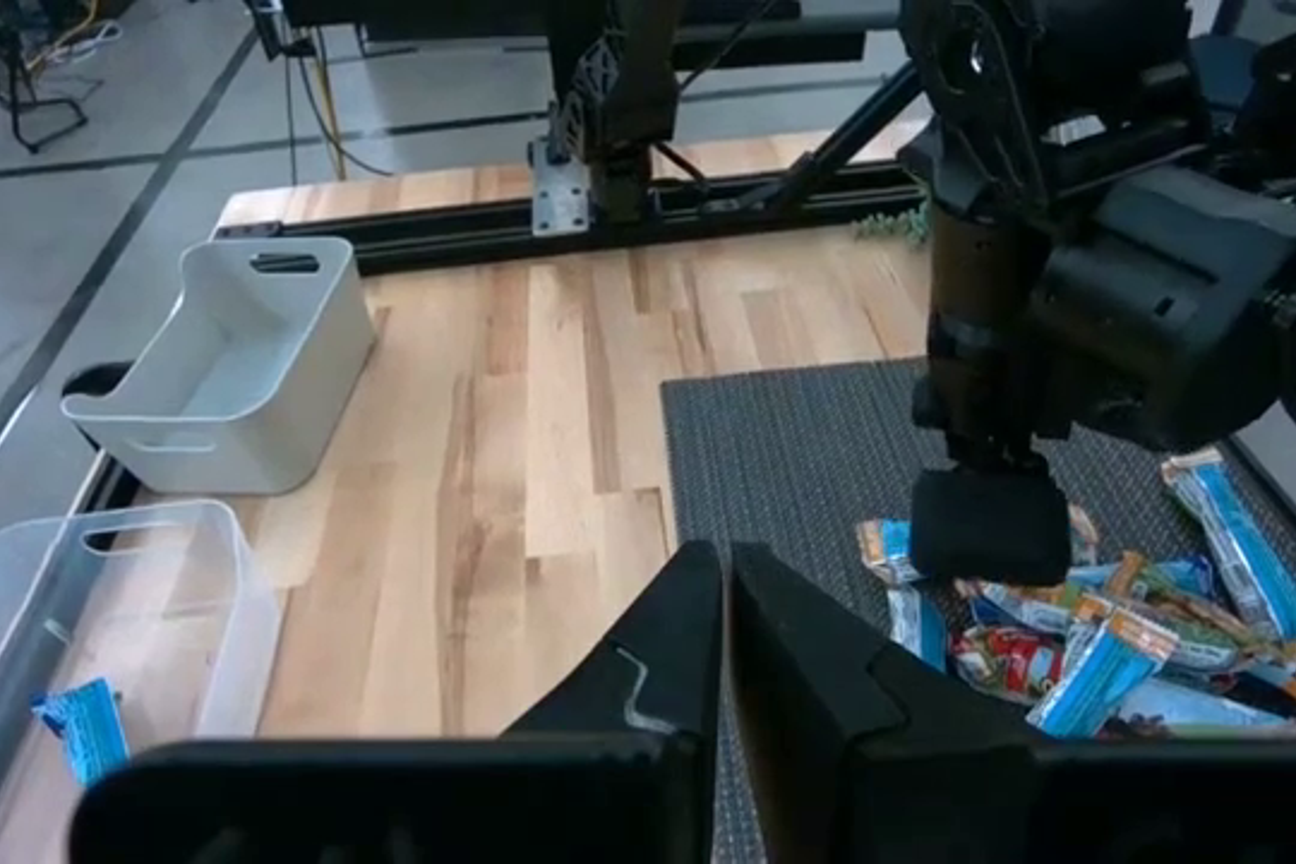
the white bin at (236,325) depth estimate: 63cm
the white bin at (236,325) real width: 22cm
